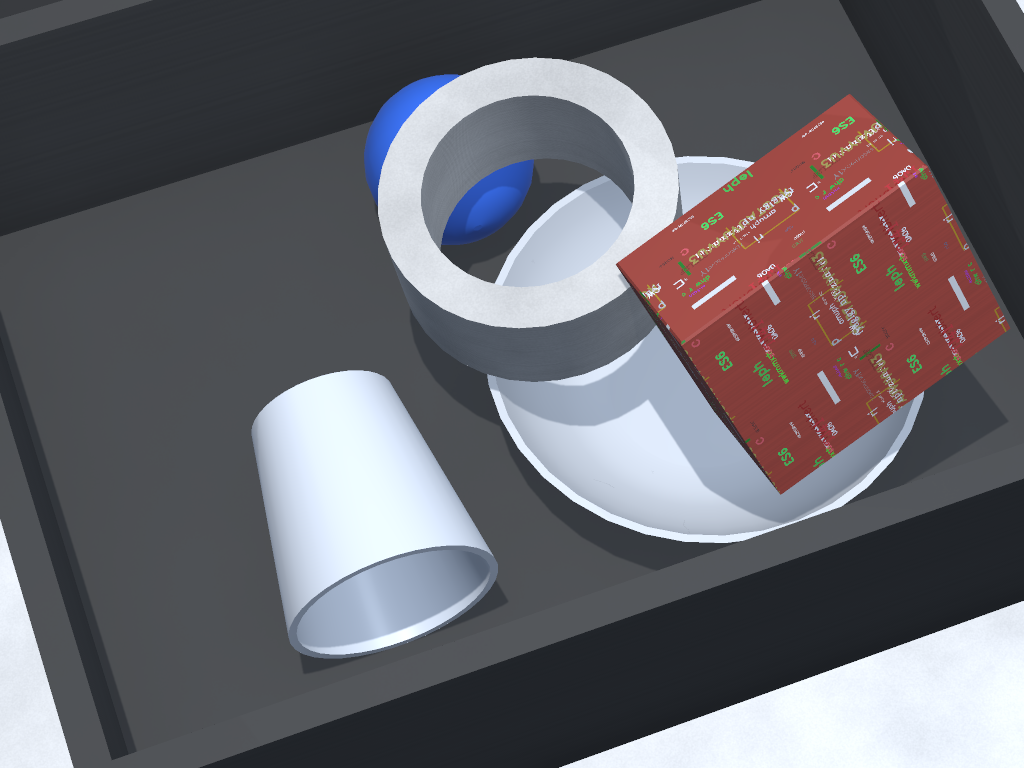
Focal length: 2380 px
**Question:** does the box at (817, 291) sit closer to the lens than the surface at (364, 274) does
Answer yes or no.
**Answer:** yes

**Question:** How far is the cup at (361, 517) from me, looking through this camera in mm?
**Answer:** It's roughly 817mm from the lens.

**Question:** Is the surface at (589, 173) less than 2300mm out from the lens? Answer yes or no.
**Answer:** yes

